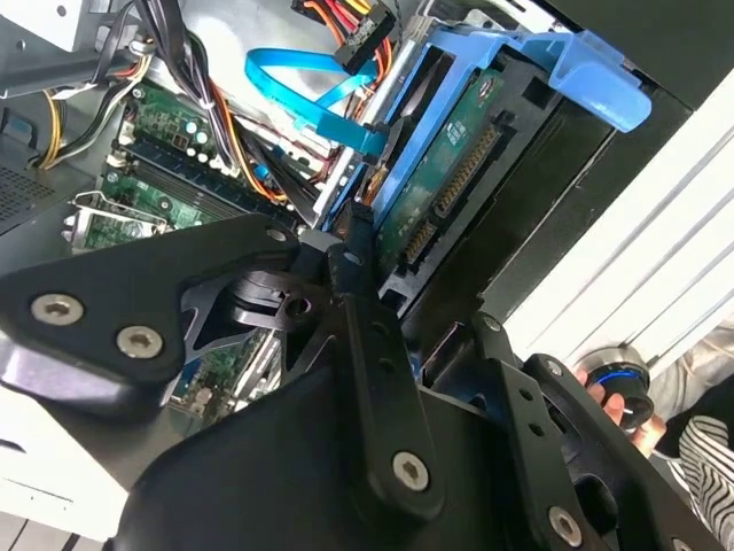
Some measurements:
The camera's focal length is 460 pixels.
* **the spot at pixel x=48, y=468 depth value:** 2.5 in.
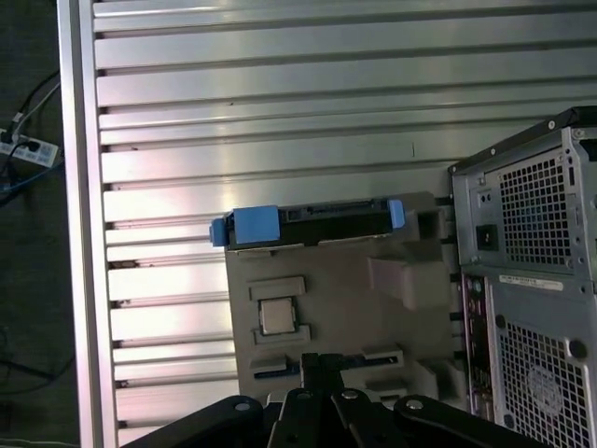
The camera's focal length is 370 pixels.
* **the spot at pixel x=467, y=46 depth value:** 15.5 in.
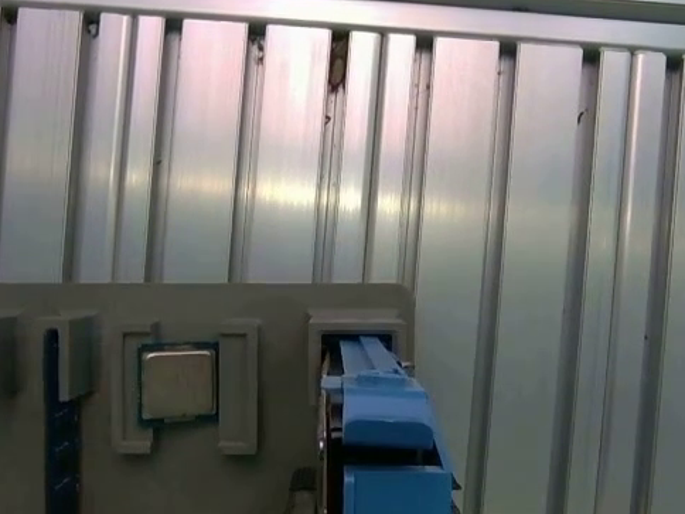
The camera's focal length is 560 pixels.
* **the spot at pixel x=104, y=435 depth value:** 10.0 in.
